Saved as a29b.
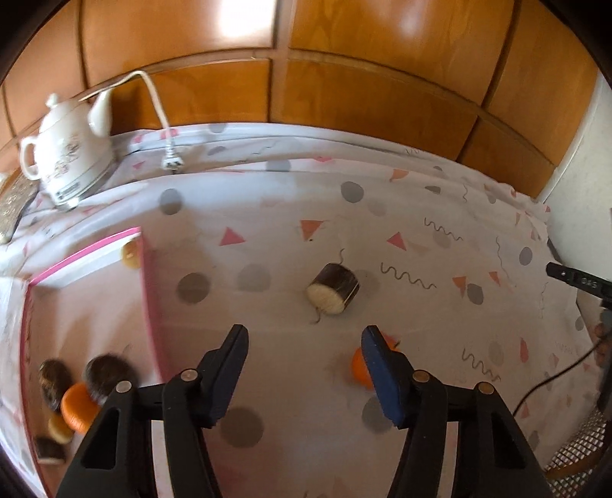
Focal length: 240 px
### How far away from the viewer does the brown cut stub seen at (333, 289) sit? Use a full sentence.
The distance from the camera to the brown cut stub seen at (333, 289) is 172 mm.

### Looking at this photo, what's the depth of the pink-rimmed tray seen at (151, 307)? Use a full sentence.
Relative to the camera, the pink-rimmed tray seen at (151, 307) sits at a depth of 153 mm.

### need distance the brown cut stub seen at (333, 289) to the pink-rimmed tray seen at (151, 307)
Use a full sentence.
A straight line from the brown cut stub seen at (333, 289) to the pink-rimmed tray seen at (151, 307) would be 142 mm long.

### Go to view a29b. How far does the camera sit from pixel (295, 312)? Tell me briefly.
The picture puts pixel (295, 312) at a depth of 191 mm.

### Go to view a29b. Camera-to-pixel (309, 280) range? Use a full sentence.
Relative to the camera, pixel (309, 280) sits at a depth of 211 mm.

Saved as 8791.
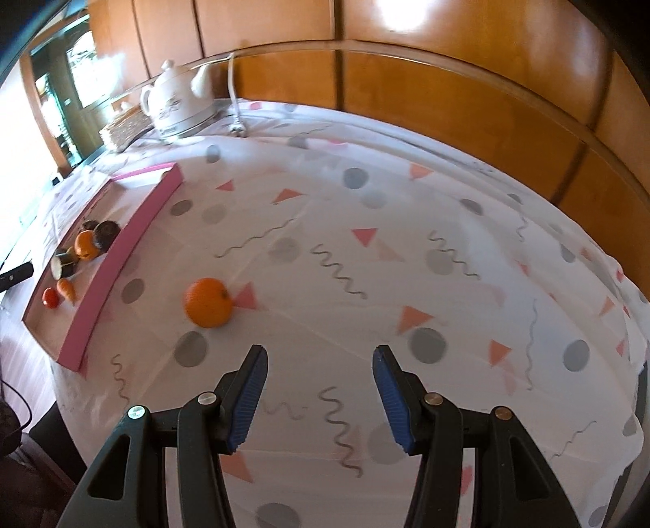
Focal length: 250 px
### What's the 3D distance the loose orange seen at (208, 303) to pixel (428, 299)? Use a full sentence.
The segment joining the loose orange seen at (208, 303) and pixel (428, 299) has a length of 175 mm.

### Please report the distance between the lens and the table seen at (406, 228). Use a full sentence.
The estimated depth of the table seen at (406, 228) from the camera is 239 mm.

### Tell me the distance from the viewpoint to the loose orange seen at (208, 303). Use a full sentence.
The range from the camera to the loose orange seen at (208, 303) is 168 mm.

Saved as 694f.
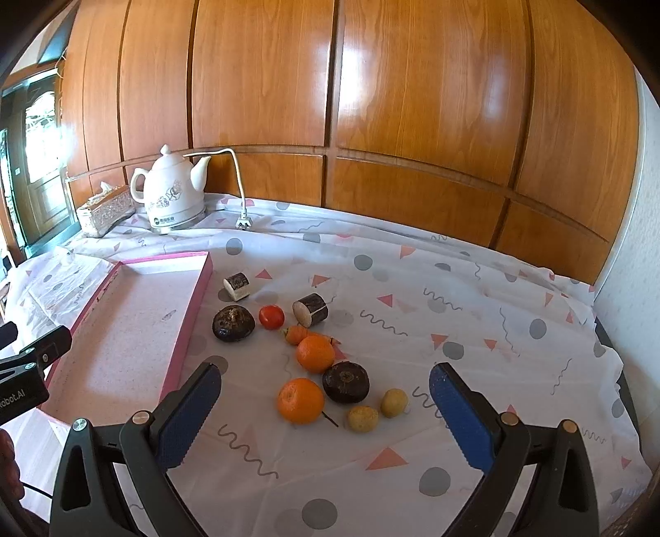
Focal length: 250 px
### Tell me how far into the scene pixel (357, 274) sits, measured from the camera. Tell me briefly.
The distance from the camera to pixel (357, 274) is 393 mm.

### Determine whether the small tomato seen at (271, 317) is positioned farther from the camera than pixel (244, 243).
no

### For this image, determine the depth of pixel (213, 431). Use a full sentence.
Seen from the camera, pixel (213, 431) lies at a depth of 184 mm.

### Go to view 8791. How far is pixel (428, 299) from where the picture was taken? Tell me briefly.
The camera's distance to pixel (428, 299) comes out to 197 mm.

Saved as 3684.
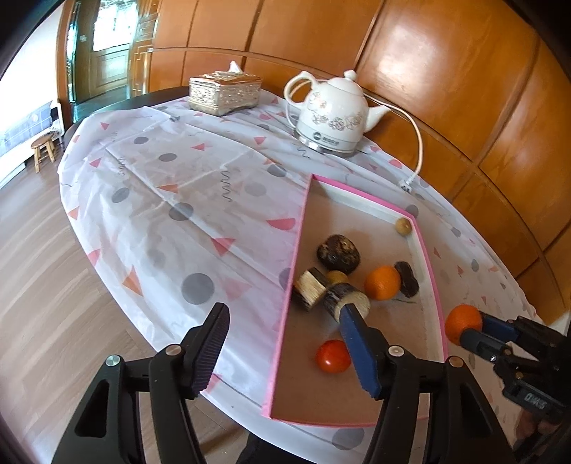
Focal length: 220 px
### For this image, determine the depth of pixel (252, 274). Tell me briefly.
The distance from the camera to pixel (252, 274) is 210 mm.

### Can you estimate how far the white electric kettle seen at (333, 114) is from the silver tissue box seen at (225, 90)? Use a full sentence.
The distance from the silver tissue box seen at (225, 90) to the white electric kettle seen at (333, 114) is 259 mm.

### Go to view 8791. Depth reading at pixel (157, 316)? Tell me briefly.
The depth at pixel (157, 316) is 191 mm.

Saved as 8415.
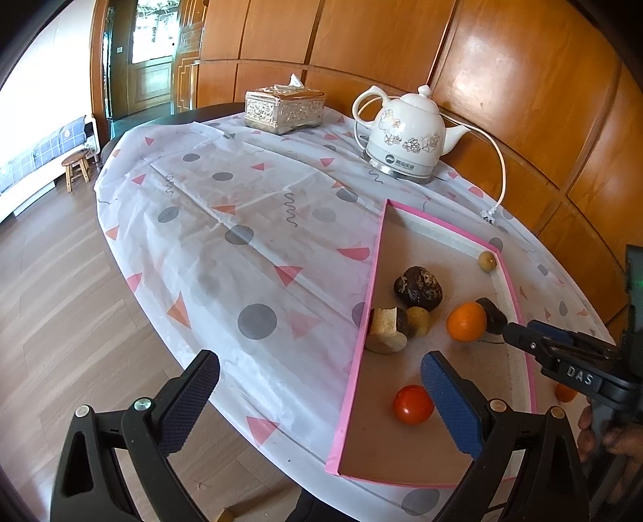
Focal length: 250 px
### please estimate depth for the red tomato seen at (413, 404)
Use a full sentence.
The z-distance from the camera to the red tomato seen at (413, 404) is 141 mm.

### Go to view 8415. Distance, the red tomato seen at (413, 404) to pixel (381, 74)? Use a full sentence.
The red tomato seen at (413, 404) and pixel (381, 74) sit about 671 mm from each other.

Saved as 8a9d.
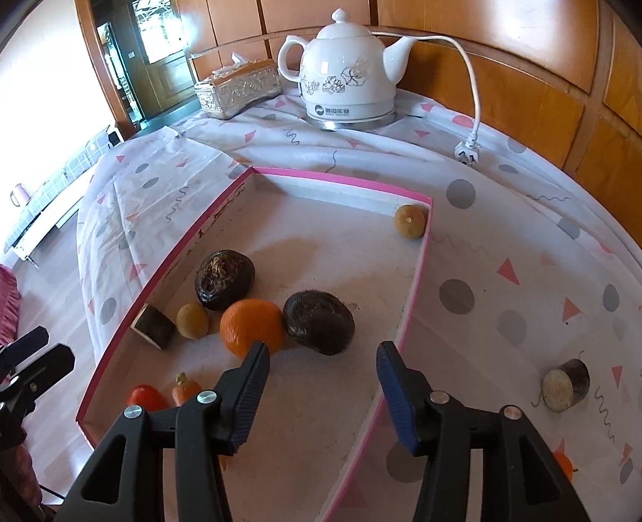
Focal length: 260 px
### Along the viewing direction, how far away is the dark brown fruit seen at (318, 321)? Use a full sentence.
The dark brown fruit seen at (318, 321) lies at roughly 139 mm from the camera.

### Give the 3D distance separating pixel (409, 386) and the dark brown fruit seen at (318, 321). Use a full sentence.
The real-world distance between pixel (409, 386) and the dark brown fruit seen at (318, 321) is approximately 72 mm.

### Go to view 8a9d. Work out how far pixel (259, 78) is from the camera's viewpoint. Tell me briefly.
Looking through the camera, pixel (259, 78) is about 459 mm away.

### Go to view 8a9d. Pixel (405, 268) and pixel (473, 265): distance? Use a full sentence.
The direct distance between pixel (405, 268) and pixel (473, 265) works out to 63 mm.

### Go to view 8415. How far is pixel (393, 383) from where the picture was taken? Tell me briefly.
The picture puts pixel (393, 383) at a depth of 172 mm.

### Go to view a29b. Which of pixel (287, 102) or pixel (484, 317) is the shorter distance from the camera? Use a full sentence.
Between pixel (287, 102) and pixel (484, 317), the one closer to the camera is pixel (484, 317).

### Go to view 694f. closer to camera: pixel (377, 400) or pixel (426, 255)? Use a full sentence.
Of pixel (377, 400) and pixel (426, 255), the one in front from the camera's view is pixel (377, 400).

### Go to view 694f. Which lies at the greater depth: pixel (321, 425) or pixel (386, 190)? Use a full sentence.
Of pixel (321, 425) and pixel (386, 190), the one sitting further away is pixel (386, 190).

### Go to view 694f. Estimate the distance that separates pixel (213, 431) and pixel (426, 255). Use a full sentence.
The real-world distance between pixel (213, 431) and pixel (426, 255) is approximately 387 mm.

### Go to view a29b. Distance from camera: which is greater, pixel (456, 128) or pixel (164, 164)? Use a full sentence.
Ranking pixel (456, 128) and pixel (164, 164) by depth, the farther comes out as pixel (456, 128).

